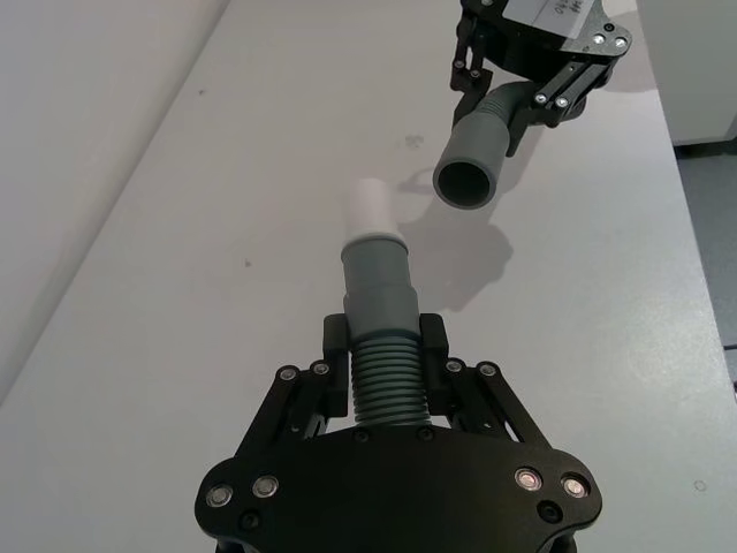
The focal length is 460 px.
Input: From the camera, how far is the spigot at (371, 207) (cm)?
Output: Roughly 17 centimetres.
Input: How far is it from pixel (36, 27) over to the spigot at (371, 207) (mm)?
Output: Roughly 333 millimetres.
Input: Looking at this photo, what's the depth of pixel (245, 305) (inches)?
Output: Roughly 13 inches.
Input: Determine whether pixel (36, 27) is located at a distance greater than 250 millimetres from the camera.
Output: Yep.
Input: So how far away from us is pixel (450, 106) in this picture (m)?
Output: Roughly 0.41 metres.
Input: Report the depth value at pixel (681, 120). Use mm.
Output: Roughly 1135 millimetres.
